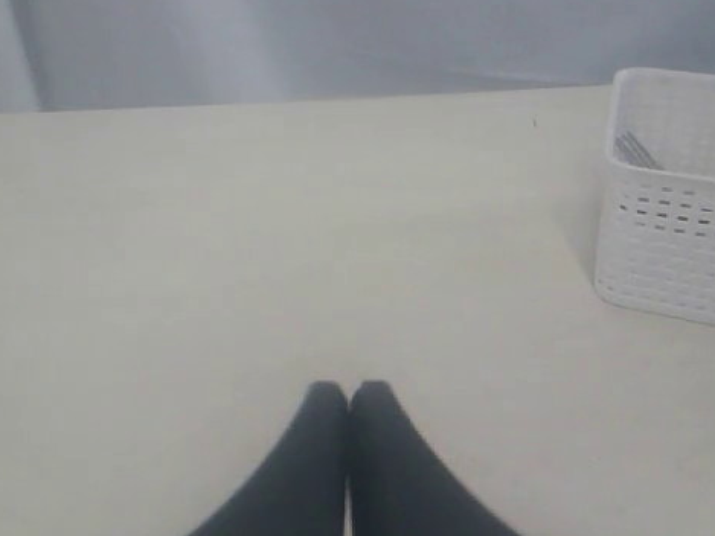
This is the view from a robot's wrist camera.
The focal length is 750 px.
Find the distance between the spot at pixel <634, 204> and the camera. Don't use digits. fifteen inches
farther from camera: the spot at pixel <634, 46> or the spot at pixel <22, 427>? the spot at pixel <634, 46>
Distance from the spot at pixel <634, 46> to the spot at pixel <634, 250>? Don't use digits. twenty inches
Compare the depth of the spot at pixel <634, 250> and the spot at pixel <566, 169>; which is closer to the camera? the spot at pixel <634, 250>
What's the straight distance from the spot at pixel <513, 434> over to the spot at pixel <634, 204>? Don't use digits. five inches
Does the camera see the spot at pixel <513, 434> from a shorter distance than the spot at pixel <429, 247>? yes
